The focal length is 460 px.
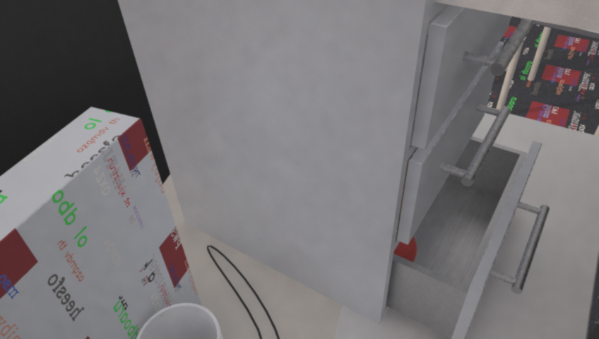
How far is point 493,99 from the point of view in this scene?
2101 millimetres

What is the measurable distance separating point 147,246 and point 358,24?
0.886ft

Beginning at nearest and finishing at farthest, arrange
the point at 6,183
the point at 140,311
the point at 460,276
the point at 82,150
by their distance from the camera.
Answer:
the point at 6,183 → the point at 82,150 → the point at 140,311 → the point at 460,276

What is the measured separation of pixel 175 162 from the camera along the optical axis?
591 mm

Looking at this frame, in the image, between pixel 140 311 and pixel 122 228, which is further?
pixel 140 311

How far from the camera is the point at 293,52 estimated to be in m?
0.375

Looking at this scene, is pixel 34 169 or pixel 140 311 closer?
pixel 34 169

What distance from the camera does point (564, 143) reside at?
78.5 centimetres

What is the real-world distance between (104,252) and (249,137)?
0.585 ft

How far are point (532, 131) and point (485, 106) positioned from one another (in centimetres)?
33.6

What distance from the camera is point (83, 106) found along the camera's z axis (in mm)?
883

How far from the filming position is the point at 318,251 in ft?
1.734

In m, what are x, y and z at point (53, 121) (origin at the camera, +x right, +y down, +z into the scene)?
(-0.447, -0.086, 0.837)

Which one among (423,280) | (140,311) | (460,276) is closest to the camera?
(140,311)

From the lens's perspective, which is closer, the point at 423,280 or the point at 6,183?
the point at 6,183

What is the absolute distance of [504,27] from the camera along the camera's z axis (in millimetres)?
517

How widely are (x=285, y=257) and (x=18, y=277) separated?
0.326 m

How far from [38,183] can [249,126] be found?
20.1 centimetres

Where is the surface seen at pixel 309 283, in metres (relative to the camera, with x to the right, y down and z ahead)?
(0.013, 0.144, 0.582)

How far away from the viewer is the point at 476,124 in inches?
23.14

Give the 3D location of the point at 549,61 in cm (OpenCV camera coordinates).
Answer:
(126.4, -54.5, 233.7)

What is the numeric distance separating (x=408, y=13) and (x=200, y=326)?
365 millimetres

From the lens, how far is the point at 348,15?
1.074 ft
